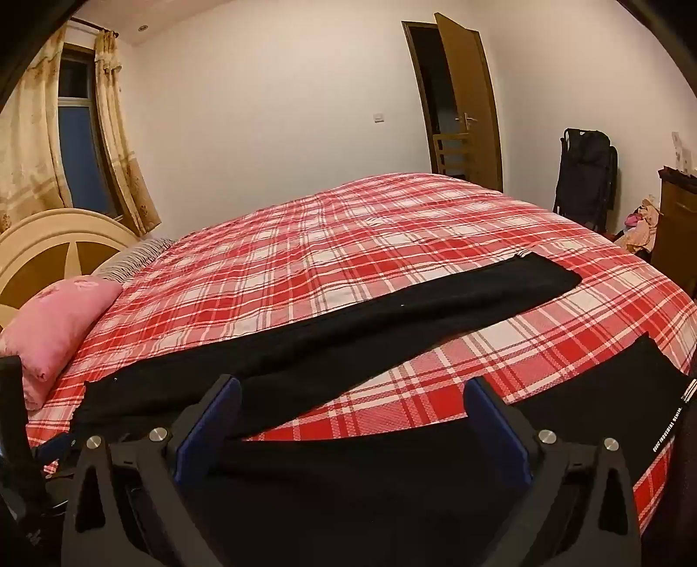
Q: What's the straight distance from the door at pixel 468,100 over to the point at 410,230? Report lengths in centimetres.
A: about 218.3 centimeters
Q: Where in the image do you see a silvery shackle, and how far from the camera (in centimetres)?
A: silvery shackle not found
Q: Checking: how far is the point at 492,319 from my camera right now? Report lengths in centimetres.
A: about 31.1 centimeters
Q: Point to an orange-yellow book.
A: no orange-yellow book in this image
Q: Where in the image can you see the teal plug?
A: not found
